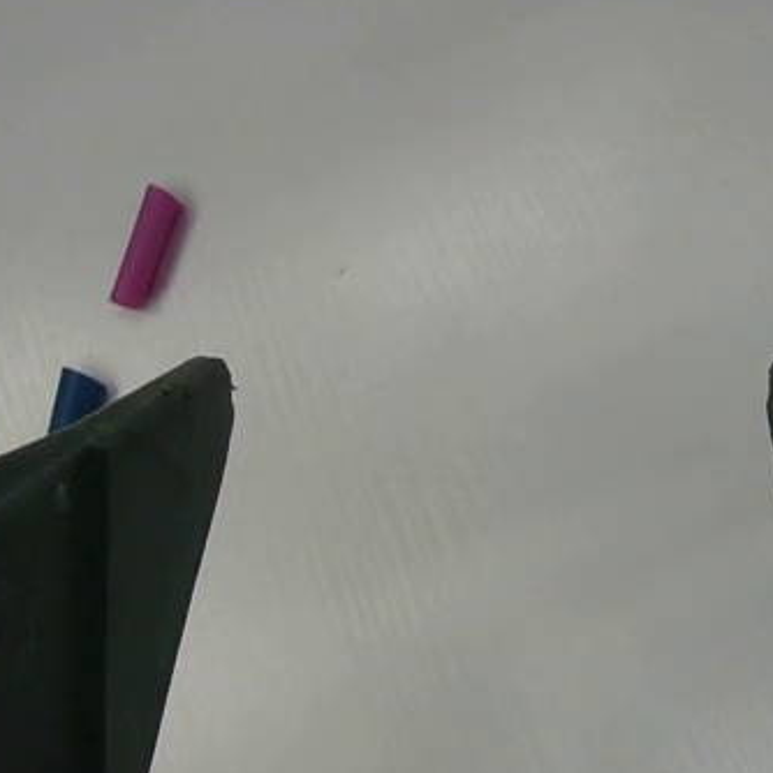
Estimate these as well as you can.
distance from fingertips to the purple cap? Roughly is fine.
Looks like 196 mm.
